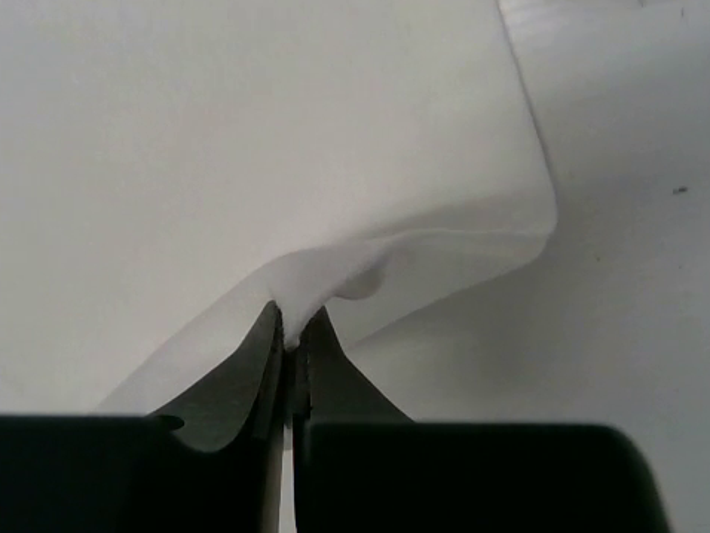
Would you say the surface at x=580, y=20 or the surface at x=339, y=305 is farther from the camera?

The surface at x=339, y=305.

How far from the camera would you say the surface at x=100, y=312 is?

10.3 inches.

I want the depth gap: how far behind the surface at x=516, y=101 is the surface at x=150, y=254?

1.9 inches.

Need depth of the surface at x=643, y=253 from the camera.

8.1 inches.

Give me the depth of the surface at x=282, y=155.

8.7 inches.

